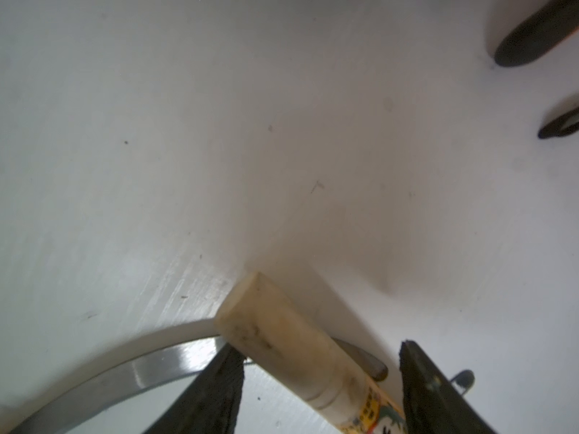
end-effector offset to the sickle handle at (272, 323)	left: 0.6in, then up: 0.9in, then back: 0.2in
